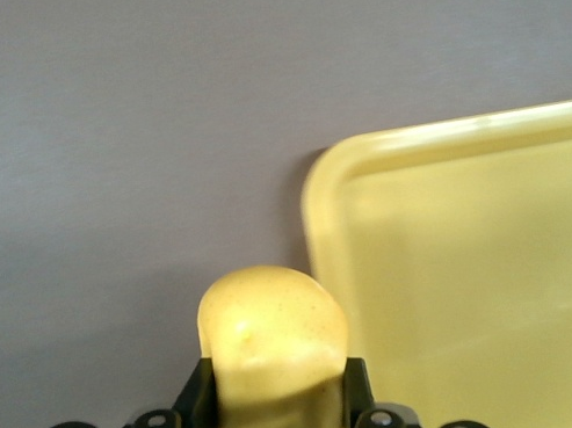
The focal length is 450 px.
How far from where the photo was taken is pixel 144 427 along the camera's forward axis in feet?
0.372

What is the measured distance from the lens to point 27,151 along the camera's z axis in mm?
257

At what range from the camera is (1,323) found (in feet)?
0.879

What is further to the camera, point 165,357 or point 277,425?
point 165,357

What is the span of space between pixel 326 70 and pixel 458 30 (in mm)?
81

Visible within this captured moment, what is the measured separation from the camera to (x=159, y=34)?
0.253 metres

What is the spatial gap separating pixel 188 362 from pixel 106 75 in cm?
17.3

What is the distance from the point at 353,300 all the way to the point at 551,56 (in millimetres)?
191

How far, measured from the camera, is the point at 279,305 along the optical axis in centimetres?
15.6

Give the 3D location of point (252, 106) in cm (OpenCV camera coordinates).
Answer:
(-1.9, -6.1, 25.9)

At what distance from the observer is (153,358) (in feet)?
0.899

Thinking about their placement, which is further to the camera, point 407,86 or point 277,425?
point 407,86

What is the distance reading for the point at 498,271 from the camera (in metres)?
0.280

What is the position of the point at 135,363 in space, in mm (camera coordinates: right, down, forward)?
(-91, 91, 274)

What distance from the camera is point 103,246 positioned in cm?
26.5

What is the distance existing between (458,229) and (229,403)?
188mm

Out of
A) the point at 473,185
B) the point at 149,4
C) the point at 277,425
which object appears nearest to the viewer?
the point at 277,425
